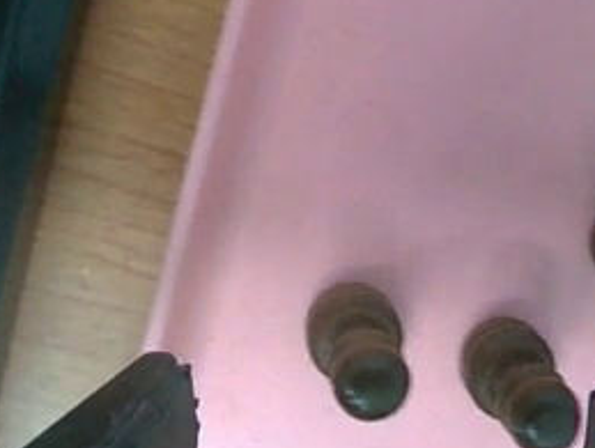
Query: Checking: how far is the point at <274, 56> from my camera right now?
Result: Close to 14.4 cm.
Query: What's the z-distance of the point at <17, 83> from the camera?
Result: Depth: 13.2 cm.
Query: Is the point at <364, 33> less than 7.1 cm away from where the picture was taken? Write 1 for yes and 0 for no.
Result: 0
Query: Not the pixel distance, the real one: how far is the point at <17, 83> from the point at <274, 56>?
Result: roughly 3.9 cm
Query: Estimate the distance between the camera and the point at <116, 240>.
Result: The depth is 15.3 cm.
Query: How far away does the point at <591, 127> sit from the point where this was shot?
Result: The camera is 14.9 cm from the point at <591, 127>.
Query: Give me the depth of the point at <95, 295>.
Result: 15.5 cm, roughly.
